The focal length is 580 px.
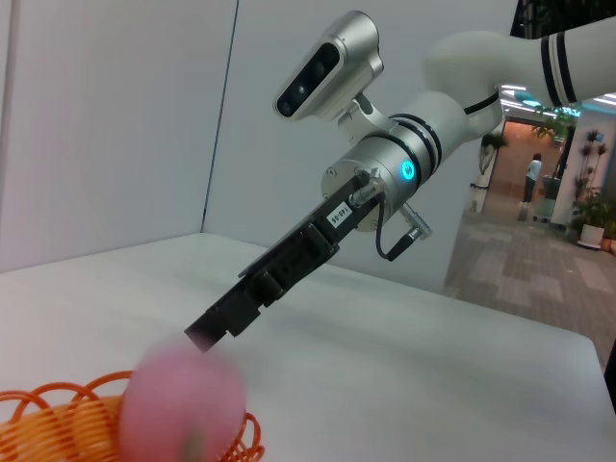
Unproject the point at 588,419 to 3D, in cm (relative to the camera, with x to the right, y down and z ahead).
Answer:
(23.0, 14.9, 47.4)

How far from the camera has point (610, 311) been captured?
8.638 feet

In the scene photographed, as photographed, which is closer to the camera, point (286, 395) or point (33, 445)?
point (33, 445)

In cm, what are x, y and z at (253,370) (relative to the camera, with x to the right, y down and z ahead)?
(-3.7, 10.6, 45.5)

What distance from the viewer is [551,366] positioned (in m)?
0.58

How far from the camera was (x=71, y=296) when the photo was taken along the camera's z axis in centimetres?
53.8

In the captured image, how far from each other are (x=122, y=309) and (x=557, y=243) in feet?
13.13

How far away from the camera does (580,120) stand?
12.025 ft

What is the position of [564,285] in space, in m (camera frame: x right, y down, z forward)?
(1.320, 0.260, 2.975)

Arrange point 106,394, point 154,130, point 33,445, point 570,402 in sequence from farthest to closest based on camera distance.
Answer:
point 154,130 > point 570,402 > point 106,394 > point 33,445

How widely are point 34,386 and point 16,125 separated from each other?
260mm

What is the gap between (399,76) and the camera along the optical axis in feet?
2.47

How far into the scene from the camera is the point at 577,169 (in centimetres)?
372.1

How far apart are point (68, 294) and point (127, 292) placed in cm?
5.5

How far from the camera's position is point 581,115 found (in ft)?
12.00

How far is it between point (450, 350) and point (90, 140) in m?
0.42

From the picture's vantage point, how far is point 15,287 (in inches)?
21.18

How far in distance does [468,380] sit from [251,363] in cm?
18.9

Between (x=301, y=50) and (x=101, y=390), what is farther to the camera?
(x=301, y=50)

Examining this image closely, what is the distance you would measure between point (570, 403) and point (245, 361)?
27.5 cm

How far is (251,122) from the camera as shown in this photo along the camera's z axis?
822mm

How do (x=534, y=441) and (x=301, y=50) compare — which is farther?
(x=301, y=50)

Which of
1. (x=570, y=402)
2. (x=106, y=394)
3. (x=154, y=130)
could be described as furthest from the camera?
(x=154, y=130)
